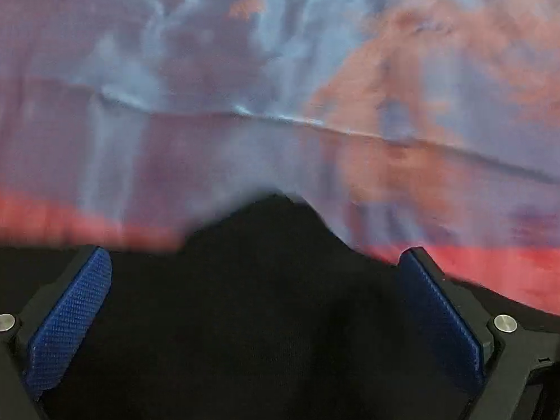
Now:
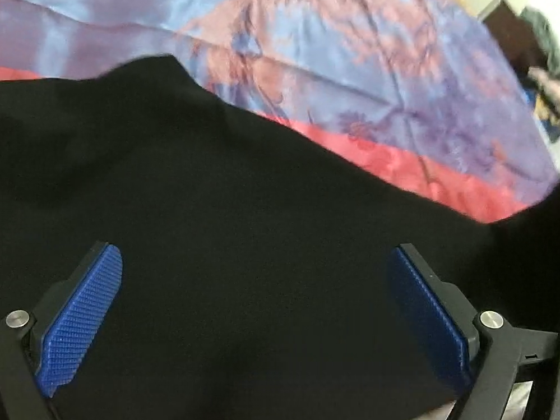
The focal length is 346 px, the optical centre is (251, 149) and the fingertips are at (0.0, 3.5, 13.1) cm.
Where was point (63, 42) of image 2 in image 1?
[124, 152]
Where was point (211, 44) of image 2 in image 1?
[349, 134]
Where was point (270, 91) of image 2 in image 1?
[433, 202]
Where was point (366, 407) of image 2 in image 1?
out of view
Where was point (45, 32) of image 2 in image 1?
[95, 135]
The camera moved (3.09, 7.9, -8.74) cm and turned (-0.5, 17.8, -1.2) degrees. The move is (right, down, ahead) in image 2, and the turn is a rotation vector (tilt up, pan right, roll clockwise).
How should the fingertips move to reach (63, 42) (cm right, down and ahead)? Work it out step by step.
In image 1: (124, 152)
Lens distortion: too large to triangulate
Estimated depth ≈ 22.2 cm
Right of the camera ≈ -14.1 cm
Down from the camera ≈ -7.9 cm
From the fingertips = (right, down, depth) - fingertips = (-14.1, -7.9, 22.2) - (0.0, 3.5, 13.1) = (-14.1, -11.4, 9.1) cm
Between the fingers? no
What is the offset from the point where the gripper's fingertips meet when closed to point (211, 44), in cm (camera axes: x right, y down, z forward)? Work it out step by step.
In image 1: (349, 134)
Lens distortion: small
With the camera's turn undone = (349, 134) rotated by (0.5, -17.8, 1.2) degrees = (239, 132)
Disparity in y = 132 - 44 = 88 px
Pixels from centre = 132 - 149 = -17 px
Depth = (focal length · move down - pixels from centre · move ahead) / disparity = (346 · 7.9 - (-17) · (-8.74)) / 88 = (2733.4 - 148.58) / 88 = 2584.82 / 88 = 29.4 cm
Right of the camera ≈ -3.6 cm
Down from the camera ≈ -9.2 cm
From the fingertips = (right, down, depth) - fingertips = (-3.6, -9.2, 29.4) - (0.0, 3.5, 13.1) = (-3.6, -12.7, 16.3) cm
Between the fingers? no
